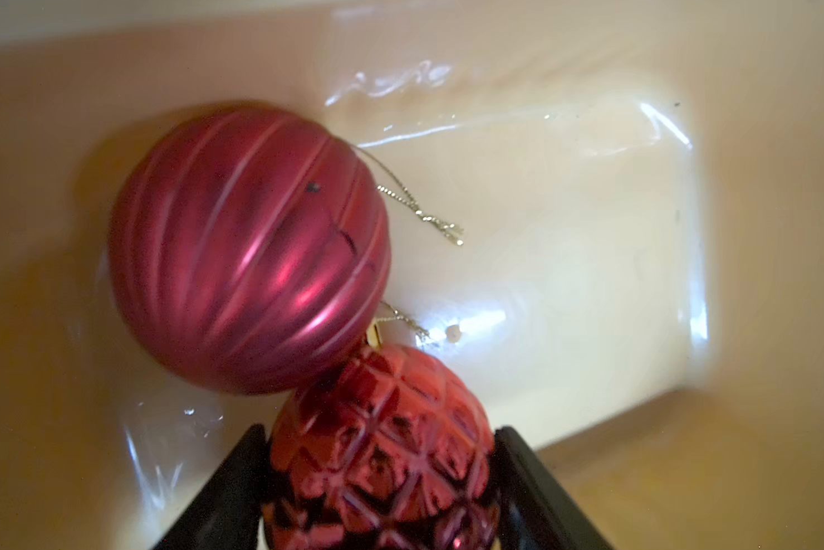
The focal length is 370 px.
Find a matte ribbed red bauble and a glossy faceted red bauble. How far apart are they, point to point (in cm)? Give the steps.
Matte ribbed red bauble: pixel (248, 248), depth: about 6.5 cm
Glossy faceted red bauble: pixel (387, 485), depth: about 7.2 cm
Difference in the image plane: about 4.9 cm
Depth difference = 7.2 - 6.5 = 0.7 cm
Straight-line distance = sqrt(difference in the image plane^2 + depth difference^2) = sqrt(4.9^2 + 0.7^2) = 4.9 cm
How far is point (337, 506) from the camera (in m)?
0.07
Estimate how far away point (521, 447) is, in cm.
8.4
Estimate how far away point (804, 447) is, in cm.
12.7
